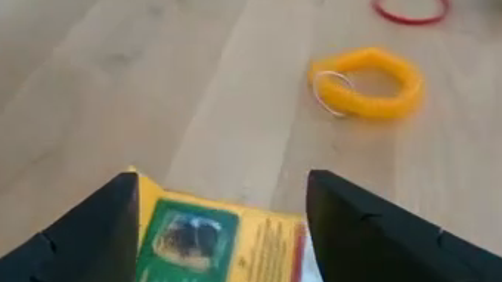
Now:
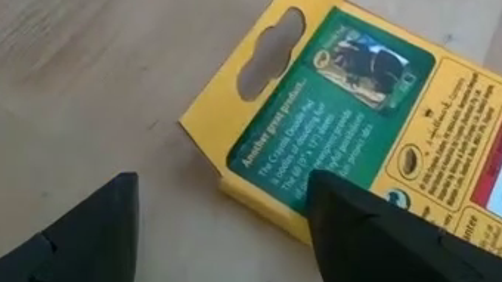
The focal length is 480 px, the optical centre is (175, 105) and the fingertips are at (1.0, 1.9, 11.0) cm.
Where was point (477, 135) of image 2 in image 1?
[279, 267]
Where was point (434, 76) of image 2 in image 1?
[240, 230]
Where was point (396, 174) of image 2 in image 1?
out of view
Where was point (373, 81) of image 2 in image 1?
[198, 250]
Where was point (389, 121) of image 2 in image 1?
[216, 279]
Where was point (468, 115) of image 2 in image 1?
[270, 254]
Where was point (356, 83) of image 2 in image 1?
[187, 255]
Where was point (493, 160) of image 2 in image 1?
out of view
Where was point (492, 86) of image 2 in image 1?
[281, 223]
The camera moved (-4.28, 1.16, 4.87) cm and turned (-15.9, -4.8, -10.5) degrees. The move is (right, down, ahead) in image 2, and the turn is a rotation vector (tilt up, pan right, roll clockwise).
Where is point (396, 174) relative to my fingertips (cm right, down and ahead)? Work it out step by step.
Same point in image 1: out of view, so can't triangulate
Depth ≈ 12.1 cm
Right of the camera = (x - centre x) * depth / focal length = (396 - 175) * 12.1 / 480 = 5.6 cm
Down from the camera = (y - centre y) * depth / focal length = (174 - 105) * 12.1 / 480 = 1.7 cm
From the fingertips = (right, down, depth) - fingertips = (5.6, 1.7, 12.1) - (1.0, 1.9, 11.0) = (4.6, -0.2, 1.1) cm
If I closed now, would that point be between the fingertips? maybe
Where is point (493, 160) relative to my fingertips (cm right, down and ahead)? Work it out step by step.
Same point in image 1: out of view, so can't triangulate
Depth ≈ 12.3 cm
Right of the camera ≈ 8.3 cm
Down from the camera ≈ 1.4 cm
From the fingertips = (right, down, depth) - fingertips = (8.3, 1.4, 12.3) - (1.0, 1.9, 11.0) = (7.3, -0.5, 1.3) cm
If I closed now, would that point be between the fingertips? no
